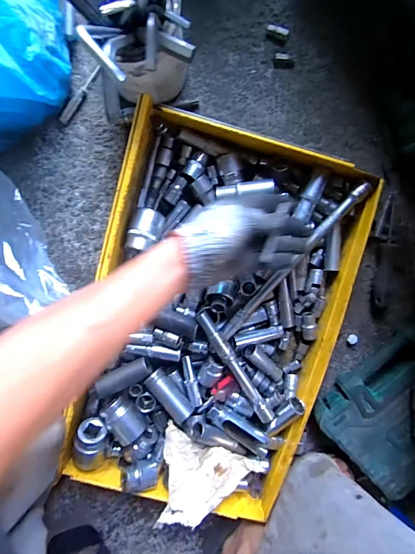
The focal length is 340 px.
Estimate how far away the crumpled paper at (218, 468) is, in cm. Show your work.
Opposite edges: (165, 463), (268, 464)
Real span parallel to the image plane ≈ 14.9 cm
Apparent span = √((268 − 165)² + (464 − 463)²) = 103 px
Distance = focal length × real span / apparent span = 340 × 14.9 / 103 = 49.2 cm
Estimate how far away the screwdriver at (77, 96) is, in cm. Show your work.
Opposite edges: (100, 66), (61, 123)
Real span parallel to the image plane ≈ 9.6 cm
Apparent span = √((100 − 61)² + (123 − 66)²) = 69 px
Distance = focal length × real span / apparent span = 340 × 9.6 / 69 = 47.3 cm
